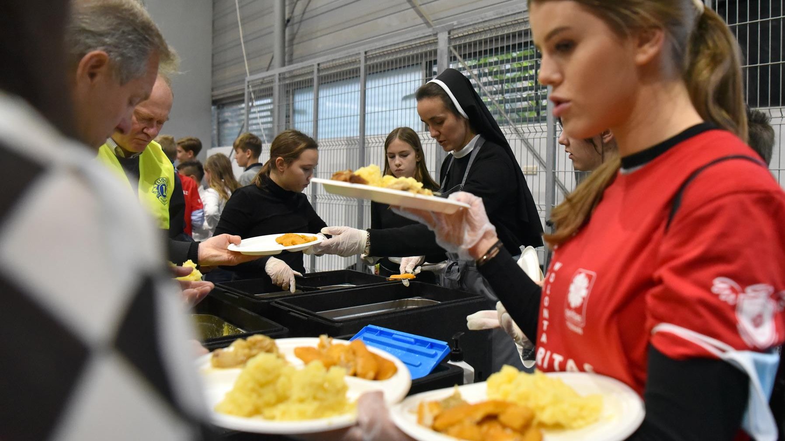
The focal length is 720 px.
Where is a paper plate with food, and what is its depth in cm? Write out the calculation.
Pixel: (296, 383)
Edges: (206, 389), (410, 377)
Span in pixels = √((410 − 206)² + (389 − 377)²) = 204 px
Physical span ≈ 24.2 cm
Distance from the camera = focal length × physical span ÷ span in pixels = 720 × 24.2 ÷ 204 = 85.4 cm
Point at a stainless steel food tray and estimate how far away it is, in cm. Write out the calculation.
Pixel: (376, 308)
Edges: (317, 315), (439, 302)
Span in pixels = √((439 − 317)² + (315 − 302)²) = 123 px
Physical span ≈ 31.1 cm
Distance from the camera = focal length × physical span ÷ span in pixels = 720 × 31.1 ÷ 123 = 182.0 cm
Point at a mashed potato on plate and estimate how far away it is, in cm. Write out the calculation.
Pixel: (287, 391)
Edges: (227, 392), (345, 391)
Span in pixels = √((345 − 227)² + (392 − 391)²) = 118 px
Physical span ≈ 13.5 cm
Distance from the camera = focal length × physical span ÷ span in pixels = 720 × 13.5 ÷ 118 = 82.4 cm
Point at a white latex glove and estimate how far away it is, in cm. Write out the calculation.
Pixel: (366, 424)
Edges: (296, 438), (389, 417)
Span in pixels = √((389 − 296)² + (438 − 417)²) = 95 px
Physical span ≈ 10.4 cm
Distance from the camera = focal length × physical span ÷ span in pixels = 720 × 10.4 ÷ 95 = 78.8 cm
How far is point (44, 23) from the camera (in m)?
0.408
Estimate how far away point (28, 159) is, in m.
0.389
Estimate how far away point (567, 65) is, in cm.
88.0
